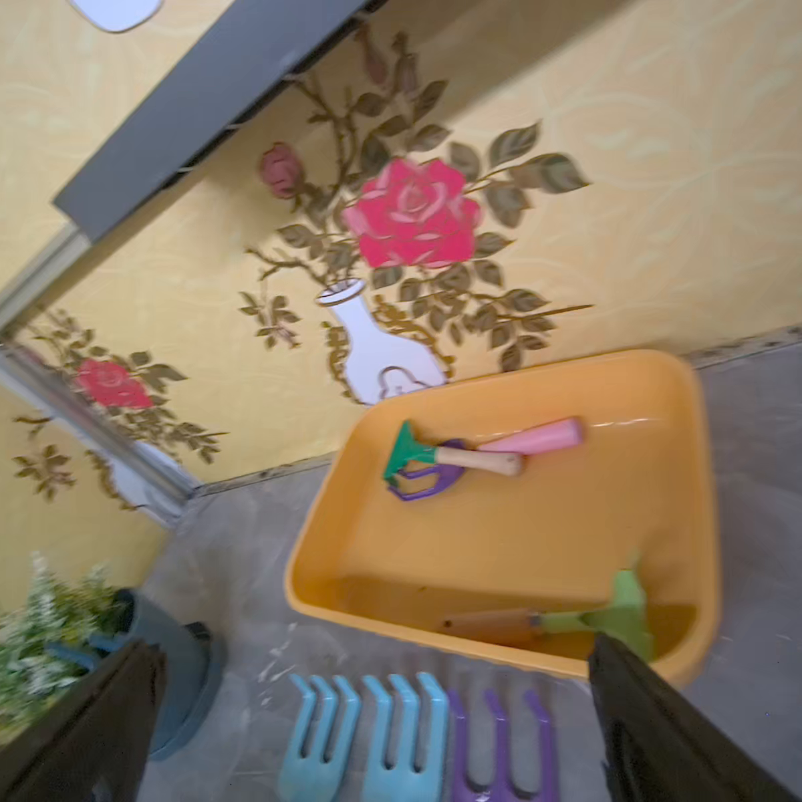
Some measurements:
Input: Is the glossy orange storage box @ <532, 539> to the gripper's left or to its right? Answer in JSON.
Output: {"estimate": "right"}
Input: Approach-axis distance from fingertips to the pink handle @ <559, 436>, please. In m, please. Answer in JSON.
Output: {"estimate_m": 0.316}
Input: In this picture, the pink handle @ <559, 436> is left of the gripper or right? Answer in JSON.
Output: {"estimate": "right"}
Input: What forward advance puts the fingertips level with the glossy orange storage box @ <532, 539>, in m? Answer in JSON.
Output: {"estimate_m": 0.249}
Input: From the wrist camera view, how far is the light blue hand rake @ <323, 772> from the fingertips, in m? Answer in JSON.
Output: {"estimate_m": 0.368}
